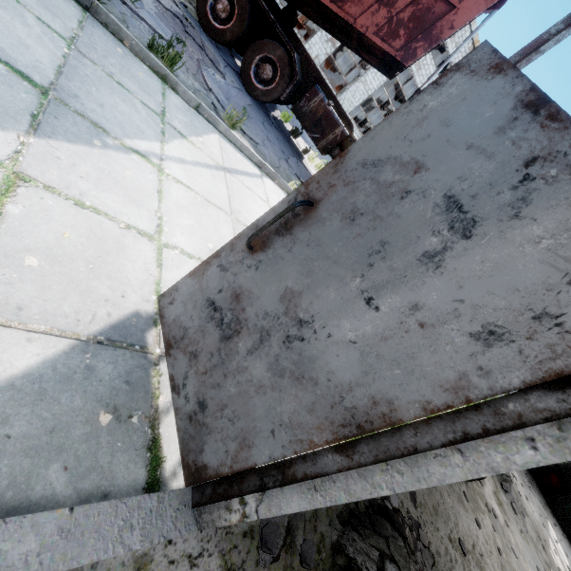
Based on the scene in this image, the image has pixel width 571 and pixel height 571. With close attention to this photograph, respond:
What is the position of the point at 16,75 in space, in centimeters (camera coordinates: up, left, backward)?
(155, 199, -220)

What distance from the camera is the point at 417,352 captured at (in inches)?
43.9

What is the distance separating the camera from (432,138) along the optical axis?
1.23m

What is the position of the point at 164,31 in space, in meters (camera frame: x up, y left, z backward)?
(4.36, 2.09, -5.18)

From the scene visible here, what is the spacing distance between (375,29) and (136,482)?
8619 mm

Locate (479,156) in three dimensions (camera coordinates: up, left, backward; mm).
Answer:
(472, -707, -1123)

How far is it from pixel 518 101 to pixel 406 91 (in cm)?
4639

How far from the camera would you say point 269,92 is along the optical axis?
7600 millimetres

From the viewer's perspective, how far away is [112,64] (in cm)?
333

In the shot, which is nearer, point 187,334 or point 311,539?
point 187,334

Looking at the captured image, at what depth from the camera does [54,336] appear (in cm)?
157

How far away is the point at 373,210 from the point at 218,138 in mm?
4200

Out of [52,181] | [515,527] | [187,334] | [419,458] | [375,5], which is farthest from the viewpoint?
[515,527]

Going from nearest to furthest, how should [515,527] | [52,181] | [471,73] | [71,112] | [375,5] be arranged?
[471,73]
[52,181]
[71,112]
[375,5]
[515,527]

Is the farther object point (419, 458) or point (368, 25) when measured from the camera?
point (368, 25)

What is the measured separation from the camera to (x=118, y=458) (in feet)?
5.02

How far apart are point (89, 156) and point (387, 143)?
2299 mm

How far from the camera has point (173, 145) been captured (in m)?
3.52

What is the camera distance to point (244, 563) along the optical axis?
66.2 inches

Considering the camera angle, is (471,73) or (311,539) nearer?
(471,73)

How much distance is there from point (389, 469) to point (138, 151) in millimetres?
3246

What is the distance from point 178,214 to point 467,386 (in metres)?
2.74

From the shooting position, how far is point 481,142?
1127 millimetres
